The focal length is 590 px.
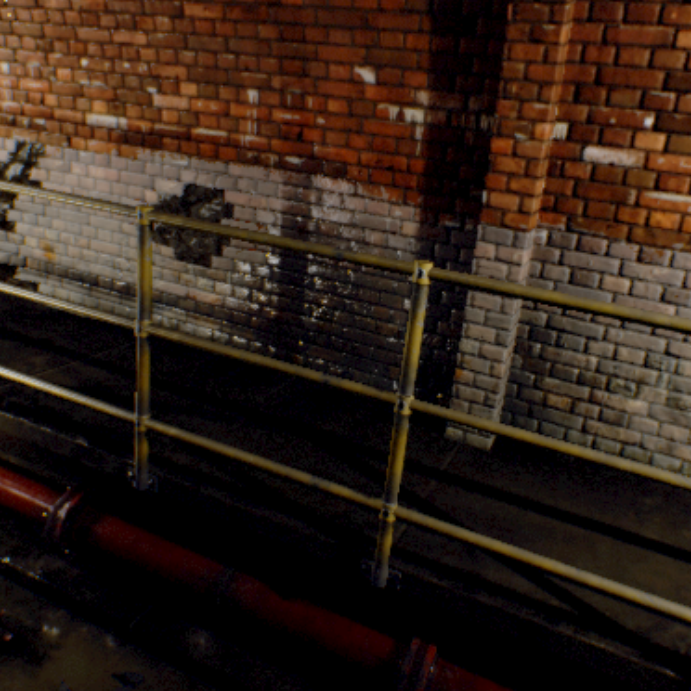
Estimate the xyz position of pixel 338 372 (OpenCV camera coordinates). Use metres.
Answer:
(-0.02, 0.17, 4.00)

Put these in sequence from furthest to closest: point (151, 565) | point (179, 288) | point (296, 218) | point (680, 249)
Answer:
point (179, 288)
point (296, 218)
point (151, 565)
point (680, 249)

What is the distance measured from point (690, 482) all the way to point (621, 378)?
1.44m

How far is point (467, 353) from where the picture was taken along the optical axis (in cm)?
332

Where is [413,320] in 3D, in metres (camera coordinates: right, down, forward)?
(0.25, -0.10, 2.10)

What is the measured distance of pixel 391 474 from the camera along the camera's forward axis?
231 centimetres

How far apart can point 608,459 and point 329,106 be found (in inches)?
101

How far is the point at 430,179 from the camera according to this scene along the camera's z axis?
334cm

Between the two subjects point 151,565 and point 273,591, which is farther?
point 151,565

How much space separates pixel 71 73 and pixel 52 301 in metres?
2.27

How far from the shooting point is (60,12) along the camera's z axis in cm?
410

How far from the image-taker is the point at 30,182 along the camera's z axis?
15.6 ft

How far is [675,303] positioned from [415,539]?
5.86 feet

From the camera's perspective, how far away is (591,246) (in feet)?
10.0

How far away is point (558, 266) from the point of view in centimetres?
316

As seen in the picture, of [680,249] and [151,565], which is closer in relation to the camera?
[680,249]

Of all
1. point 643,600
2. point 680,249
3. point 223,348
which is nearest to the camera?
point 643,600

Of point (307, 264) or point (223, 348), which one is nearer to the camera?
point (223, 348)

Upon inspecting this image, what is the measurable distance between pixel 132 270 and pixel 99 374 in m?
0.99

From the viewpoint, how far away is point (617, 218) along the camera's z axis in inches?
116

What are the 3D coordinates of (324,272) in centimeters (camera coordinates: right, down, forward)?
(-12, -49, 384)

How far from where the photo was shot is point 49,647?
3204 millimetres

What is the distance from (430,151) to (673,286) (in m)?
1.50
